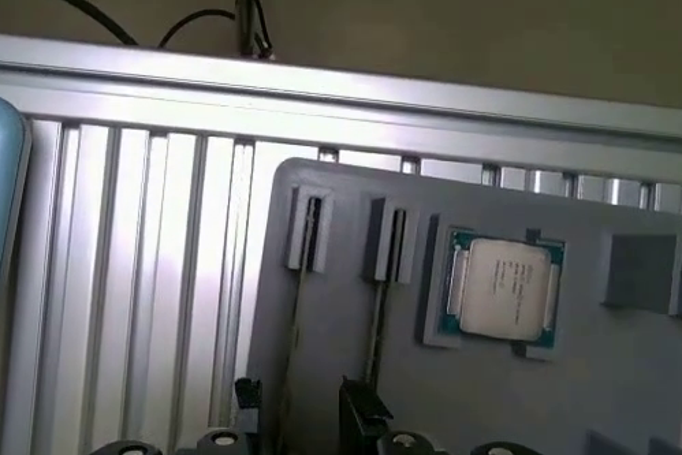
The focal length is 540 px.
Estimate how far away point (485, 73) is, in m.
1.145
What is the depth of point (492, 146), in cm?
25.8
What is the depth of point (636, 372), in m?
0.252
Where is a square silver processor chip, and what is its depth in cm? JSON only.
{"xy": [503, 280], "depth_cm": 23.4}
